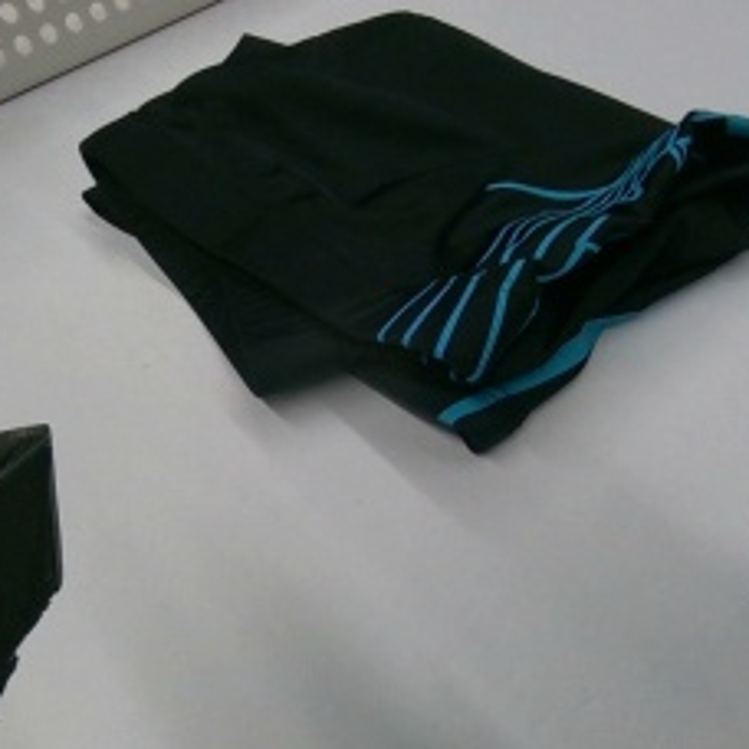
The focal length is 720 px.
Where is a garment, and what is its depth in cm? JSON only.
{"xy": [412, 215], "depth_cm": 23.3}
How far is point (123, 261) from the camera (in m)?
0.270
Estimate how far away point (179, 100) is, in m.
0.267
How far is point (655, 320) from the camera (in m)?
0.210
